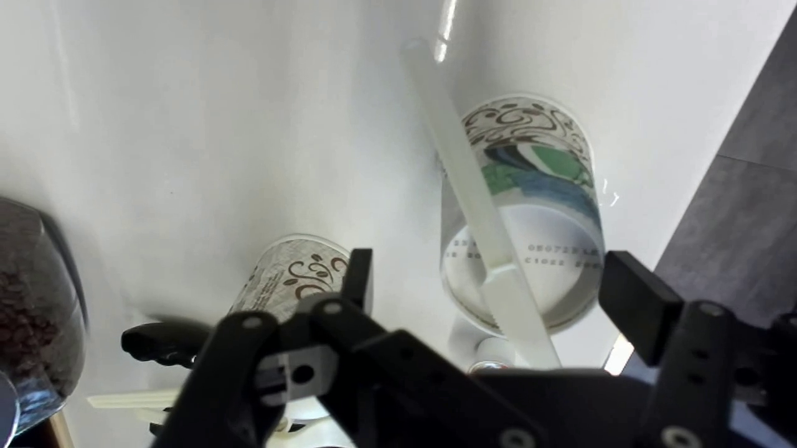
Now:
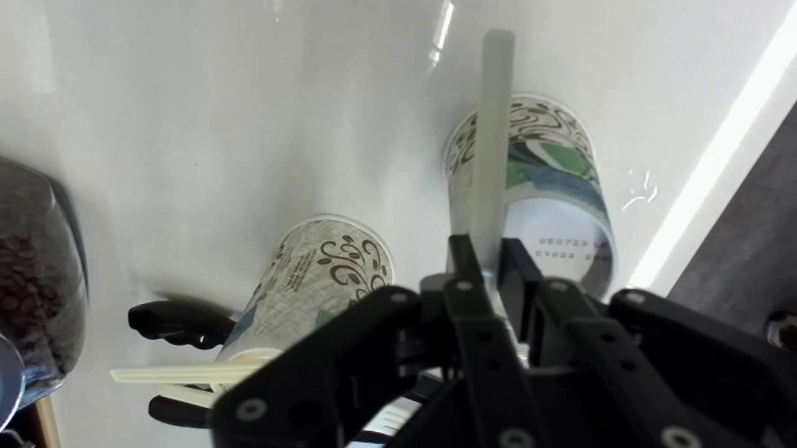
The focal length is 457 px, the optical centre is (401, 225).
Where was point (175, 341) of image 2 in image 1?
[166, 362]
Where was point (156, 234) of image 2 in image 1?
[143, 260]
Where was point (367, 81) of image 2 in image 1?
[321, 105]
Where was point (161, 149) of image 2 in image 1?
[138, 180]
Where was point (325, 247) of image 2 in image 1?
[292, 268]
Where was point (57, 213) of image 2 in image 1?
[47, 245]
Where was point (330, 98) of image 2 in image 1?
[289, 124]
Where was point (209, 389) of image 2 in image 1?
hidden
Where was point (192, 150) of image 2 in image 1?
[166, 180]
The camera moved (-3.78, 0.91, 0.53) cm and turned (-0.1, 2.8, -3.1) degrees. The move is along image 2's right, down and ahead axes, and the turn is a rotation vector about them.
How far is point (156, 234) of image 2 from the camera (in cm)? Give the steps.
Same point in image 1: (143, 260)
Lens distortion: small
With the camera's turn undone = (143, 260) rotated by (0.1, -2.8, 3.1) degrees = (111, 245)
Shift in x = 111 − 156 = -45 px
Pixels from centre = 111 − 401 = -290 px
Depth = (focal length × move right − pixels from centre × move ahead) / shift = (457 × (-3.78) − (-290) × 0.53) / (-45) = (-1727.46 − (-153.7)) / (-45) = -1573.76 / (-45) = 35.0 cm
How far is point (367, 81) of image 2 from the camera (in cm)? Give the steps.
Same point in image 1: (321, 105)
Lens distortion: small
With the camera's turn undone = (321, 105) rotated by (0.1, -2.8, 3.1) degrees = (304, 98)
Shift in x = 304 − 367 = -63 px
Pixels from centre = 304 − 401 = -97 px
Depth = (focal length × move right − pixels from centre × move ahead) / shift = (457 × (-3.78) − (-97) × 0.53) / (-63) = (-1727.46 − (-51.41)) / (-63) = -1676.05 / (-63) = 26.6 cm
